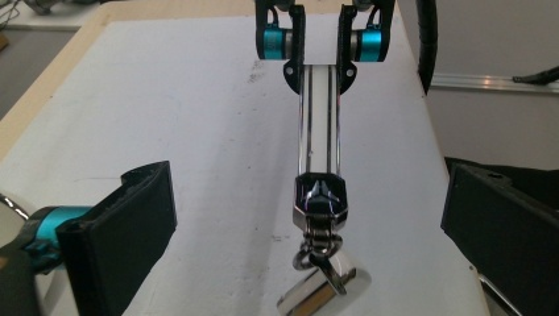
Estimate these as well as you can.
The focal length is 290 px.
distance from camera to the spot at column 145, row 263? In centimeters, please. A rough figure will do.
7cm
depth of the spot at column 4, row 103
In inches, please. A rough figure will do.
56in
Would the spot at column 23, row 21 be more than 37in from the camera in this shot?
yes
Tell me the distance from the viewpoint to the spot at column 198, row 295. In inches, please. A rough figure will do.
9in
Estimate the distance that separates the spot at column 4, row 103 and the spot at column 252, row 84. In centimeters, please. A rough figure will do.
169cm
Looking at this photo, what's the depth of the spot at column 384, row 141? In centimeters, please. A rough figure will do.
31cm
